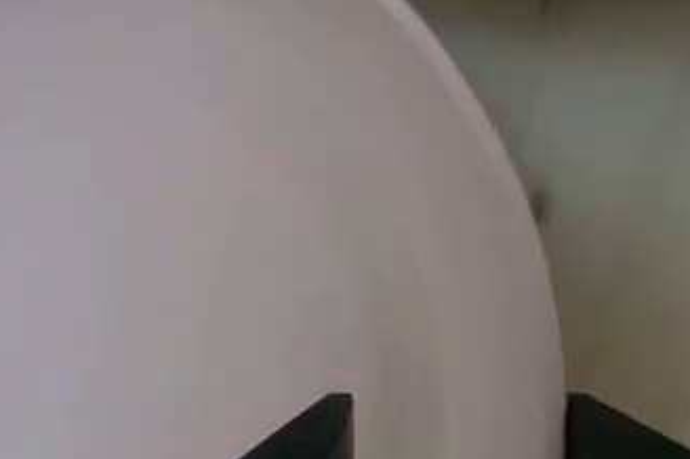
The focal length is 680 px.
Question: The peach-pink plate at <36, 247>: lateral and vertical shift needed to align the TCP (mm)?
Answer: left: 88 millimeters, up: 20 millimeters

Question: Camera-to-peach-pink plate at <36, 247> range (mm)?
Answer: 145 millimeters

